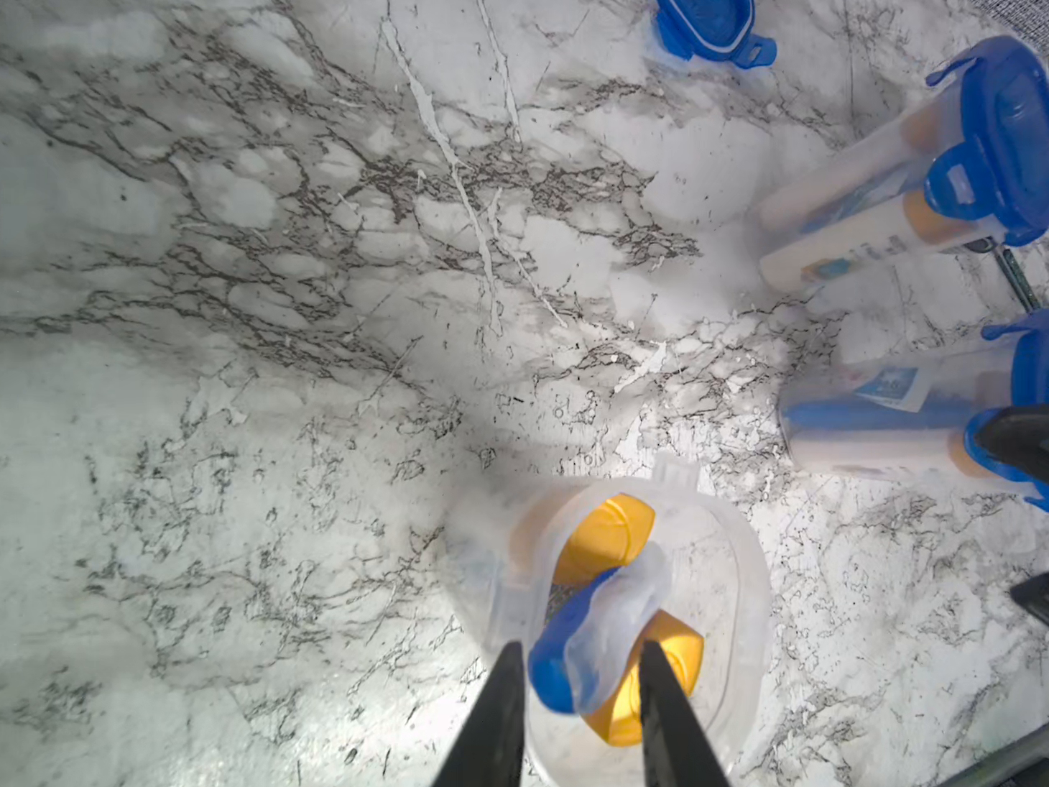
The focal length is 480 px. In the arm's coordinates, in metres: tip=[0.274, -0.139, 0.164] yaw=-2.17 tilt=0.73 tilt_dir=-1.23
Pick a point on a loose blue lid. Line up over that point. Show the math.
Loose blue lid: pixel (707, 0)
Going straight down, the gripper lands at: (424, 536)
Gap right in the picture ≈ 0.174 m
Gap up in the picture ≈ 0.319 m
Picture right, in the arm's axes = (cos(yaw), sin(yaw)) = (cos(-2.17), sin(-2.17)) = (-0.564, -0.826)
Picture up, in the arm's axes = (-sin(yaw), cos(yaw)) = (0.826, -0.564)
Move = gap right × picture right + gap up × picture up = 0.174 × (-0.564, -0.826) + 0.319 × (0.826, -0.564) = (0.165, -0.324) m
Target = tip + move = (0.274, -0.139) + (0.165, -0.324) = (0.439, -0.463) m
Length of the move = √(0.165² + (-0.324)²) = 0.364 m
Lined up already (within 0.02 m)? 0.364 ≥ 0.02, so no
